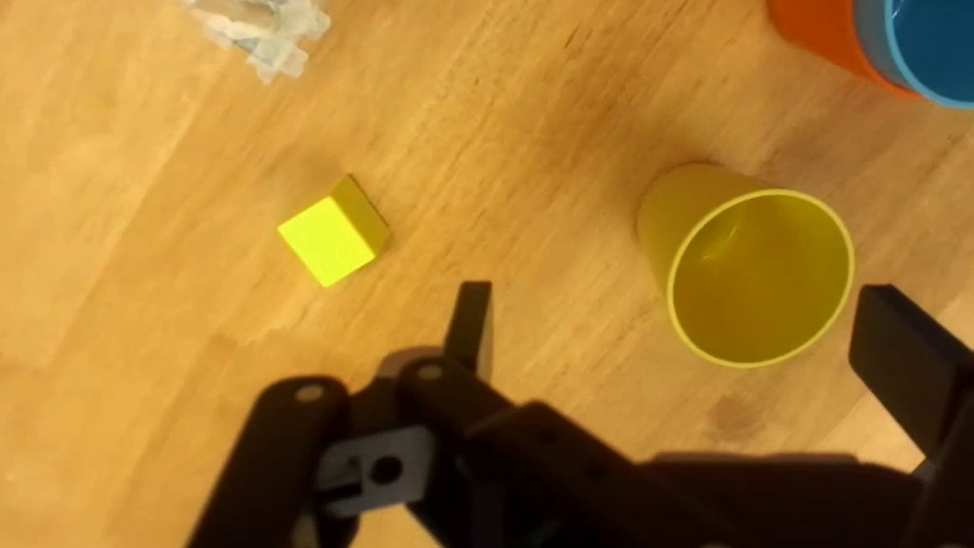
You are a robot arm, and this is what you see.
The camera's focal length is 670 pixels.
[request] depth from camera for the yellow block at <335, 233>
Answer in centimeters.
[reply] 29.1 centimeters, roughly.
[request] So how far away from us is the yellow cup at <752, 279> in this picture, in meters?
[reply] I'd say 0.323 meters.
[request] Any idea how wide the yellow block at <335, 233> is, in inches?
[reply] Probably around 1.6 inches.
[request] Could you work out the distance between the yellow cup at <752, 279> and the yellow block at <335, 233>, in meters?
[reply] About 0.194 meters.
